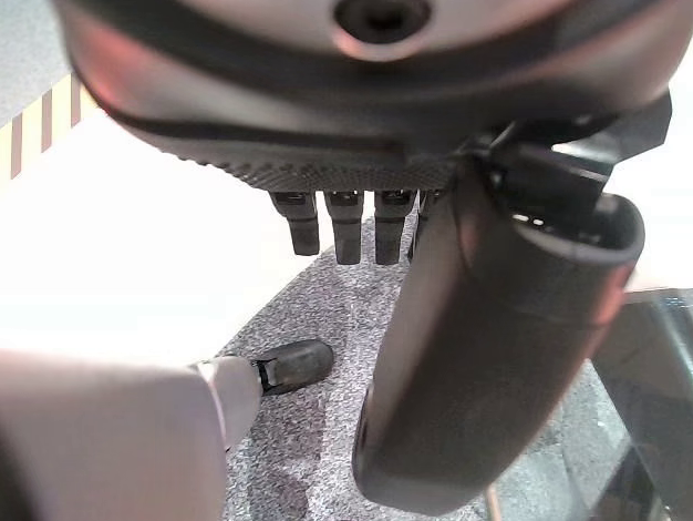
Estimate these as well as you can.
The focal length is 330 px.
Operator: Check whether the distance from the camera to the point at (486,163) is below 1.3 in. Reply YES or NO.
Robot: NO
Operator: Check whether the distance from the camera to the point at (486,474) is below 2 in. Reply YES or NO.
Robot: NO
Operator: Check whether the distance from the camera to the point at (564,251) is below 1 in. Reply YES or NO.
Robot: NO
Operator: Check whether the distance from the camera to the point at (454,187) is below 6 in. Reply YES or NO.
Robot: YES
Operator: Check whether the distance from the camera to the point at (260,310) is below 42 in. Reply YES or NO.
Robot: YES
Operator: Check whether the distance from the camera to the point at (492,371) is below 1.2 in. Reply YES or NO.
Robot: NO
